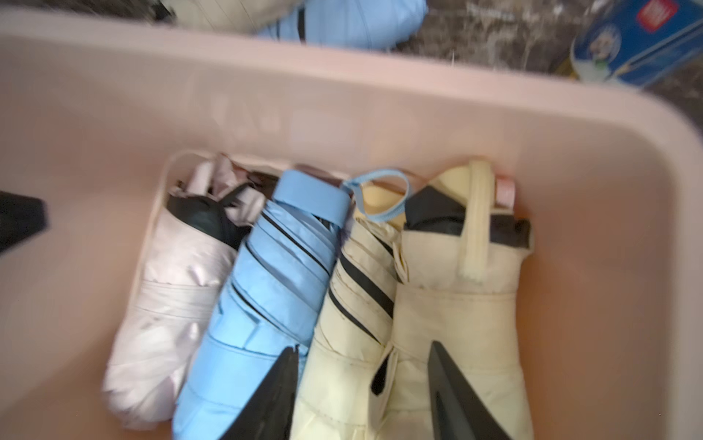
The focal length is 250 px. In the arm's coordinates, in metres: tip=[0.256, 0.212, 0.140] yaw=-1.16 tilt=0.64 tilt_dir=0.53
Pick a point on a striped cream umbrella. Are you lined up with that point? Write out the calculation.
Striped cream umbrella: at (357, 290)
Where the gripper would land if lowered vertically: (365, 332)
Error right in the image: about -0.005 m
Error up in the image: about 0.022 m
Image right, in the arm's axes = (cos(yaw), sin(yaw)) = (cos(-1.16), sin(-1.16)) = (0.399, -0.917)
Image up, in the arm's axes = (-sin(yaw), cos(yaw)) = (0.917, 0.399)
Move = error right * image right + error up * image up = -0.005 * (0.399, -0.917) + 0.022 * (0.917, 0.399) = (0.018, 0.013) m
Target = tip + move = (0.256, 0.212) + (0.018, 0.013) = (0.274, 0.225) m
Distance to move = sqrt(0.018^2 + 0.013^2) = 0.022 m
Lined up (within 0.02 m)? 0.022 >= 0.02, so no
